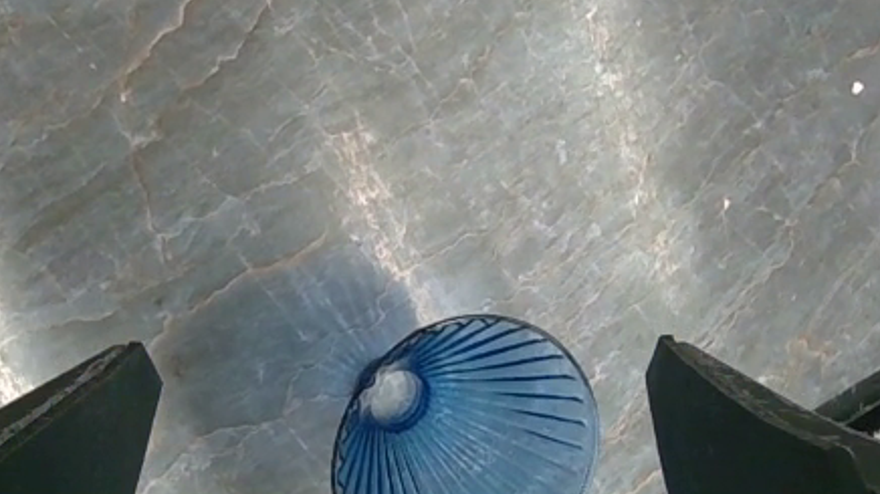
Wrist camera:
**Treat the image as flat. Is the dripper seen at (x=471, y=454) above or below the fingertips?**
below

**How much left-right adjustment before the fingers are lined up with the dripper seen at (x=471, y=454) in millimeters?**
26 mm right

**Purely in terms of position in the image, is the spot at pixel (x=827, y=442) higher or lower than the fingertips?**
lower

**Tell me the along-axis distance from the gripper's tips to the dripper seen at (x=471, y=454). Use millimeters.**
about 74 mm

